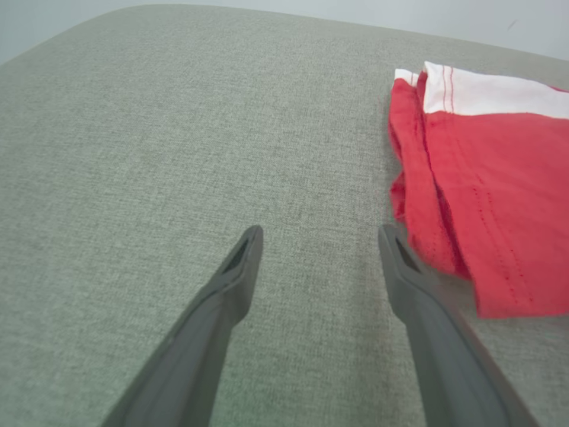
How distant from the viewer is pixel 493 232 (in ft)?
0.358

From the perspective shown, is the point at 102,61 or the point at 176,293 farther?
the point at 102,61

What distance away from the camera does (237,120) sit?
0.611 ft

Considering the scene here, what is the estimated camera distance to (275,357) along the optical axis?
0.356 feet

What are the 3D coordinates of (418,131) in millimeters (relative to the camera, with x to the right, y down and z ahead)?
(77, -47, 157)

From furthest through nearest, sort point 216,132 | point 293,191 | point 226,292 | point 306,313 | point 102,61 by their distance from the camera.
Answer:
point 102,61, point 216,132, point 293,191, point 306,313, point 226,292

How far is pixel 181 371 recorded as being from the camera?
62mm

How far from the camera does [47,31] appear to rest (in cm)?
58.1

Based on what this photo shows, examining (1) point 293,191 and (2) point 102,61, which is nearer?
(1) point 293,191

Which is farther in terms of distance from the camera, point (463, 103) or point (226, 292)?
point (463, 103)

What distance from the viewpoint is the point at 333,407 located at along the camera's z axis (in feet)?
0.322

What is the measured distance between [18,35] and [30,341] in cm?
74.9

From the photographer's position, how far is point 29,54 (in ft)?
0.871

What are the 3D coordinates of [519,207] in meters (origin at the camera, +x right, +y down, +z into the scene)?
(0.104, -0.003, 0.114)

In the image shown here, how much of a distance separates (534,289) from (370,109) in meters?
0.143

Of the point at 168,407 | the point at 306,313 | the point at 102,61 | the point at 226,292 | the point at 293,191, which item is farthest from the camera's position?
the point at 102,61

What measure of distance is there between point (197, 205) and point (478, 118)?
16.5 centimetres

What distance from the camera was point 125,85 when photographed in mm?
217

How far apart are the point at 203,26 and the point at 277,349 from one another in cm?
31.4

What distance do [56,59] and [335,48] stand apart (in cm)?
23.8

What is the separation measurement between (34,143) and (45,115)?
0.098 ft

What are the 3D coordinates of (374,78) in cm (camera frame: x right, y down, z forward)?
(7.0, -10.5, 21.9)

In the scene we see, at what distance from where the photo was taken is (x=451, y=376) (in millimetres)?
55
